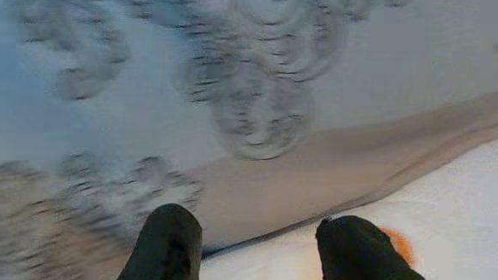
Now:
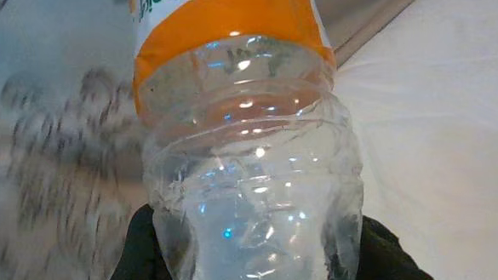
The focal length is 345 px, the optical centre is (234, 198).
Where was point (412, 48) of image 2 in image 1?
[474, 203]
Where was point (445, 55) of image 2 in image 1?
out of view
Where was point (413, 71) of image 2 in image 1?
[470, 229]
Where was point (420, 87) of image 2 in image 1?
[474, 249]
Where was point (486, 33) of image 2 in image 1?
out of view
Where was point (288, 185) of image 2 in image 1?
out of view
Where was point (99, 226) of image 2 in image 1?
out of view
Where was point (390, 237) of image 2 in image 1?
on the gripper
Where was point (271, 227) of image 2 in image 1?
out of view
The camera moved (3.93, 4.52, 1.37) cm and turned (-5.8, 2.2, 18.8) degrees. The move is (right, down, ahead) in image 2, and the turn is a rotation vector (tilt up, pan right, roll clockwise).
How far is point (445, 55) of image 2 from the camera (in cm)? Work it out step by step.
Match in image 1: out of view, so can't triangulate
Estimated depth ≈ 34.3 cm
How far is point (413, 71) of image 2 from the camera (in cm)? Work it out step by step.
Match in image 1: (470, 229)
Lens distortion: small
With the camera's turn undone = (470, 229) rotated by (5.8, -2.2, -18.8) degrees = (445, 120)
Disparity in y = 120 - 71 = 49 px
Pixels from centre = 120 - 198 = -78 px
Depth = (focal length · move down - pixels from centre · move ahead) / disparity = (345 · 4.52 - (-78) · 1.37) / 49 = (1559.4 - (-106.86)) / 49 = 1666.26 / 49 = 34.0 cm
